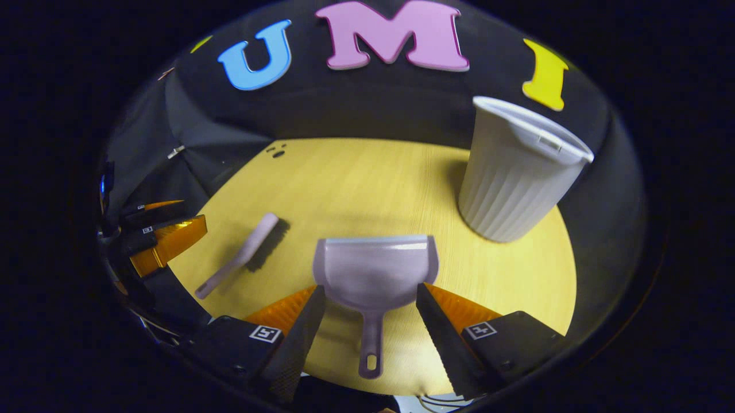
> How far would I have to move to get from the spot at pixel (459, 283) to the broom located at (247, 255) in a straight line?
about 0.387 m
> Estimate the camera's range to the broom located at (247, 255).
about 0.283 m
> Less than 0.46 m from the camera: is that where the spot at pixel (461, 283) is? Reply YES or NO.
YES
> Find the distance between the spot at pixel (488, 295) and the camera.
about 0.240 m
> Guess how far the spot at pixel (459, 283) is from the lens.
about 0.265 m
